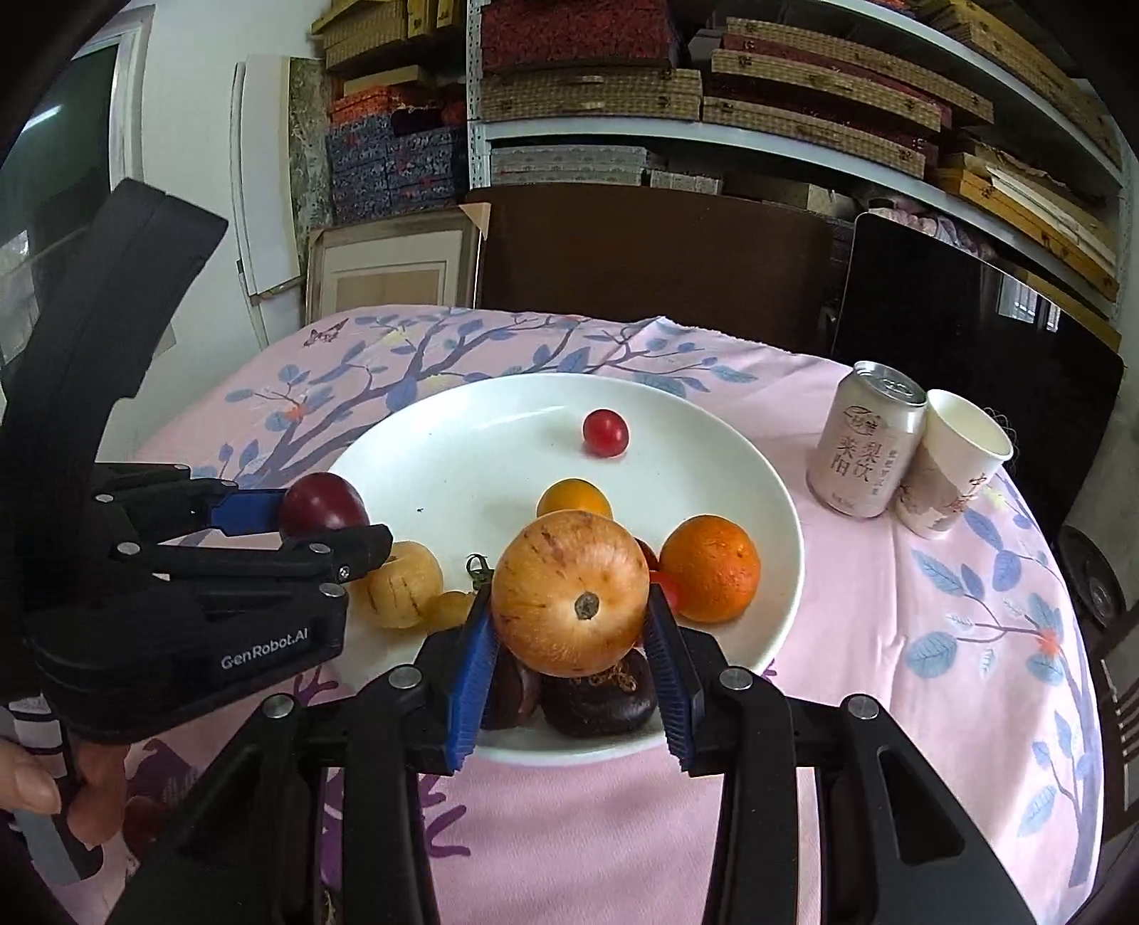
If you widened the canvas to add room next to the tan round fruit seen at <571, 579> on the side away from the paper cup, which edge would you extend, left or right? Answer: Left
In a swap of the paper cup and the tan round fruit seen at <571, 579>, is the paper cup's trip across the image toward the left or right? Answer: Left
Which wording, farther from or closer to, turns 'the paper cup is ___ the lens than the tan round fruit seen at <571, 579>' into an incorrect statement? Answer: Closer to
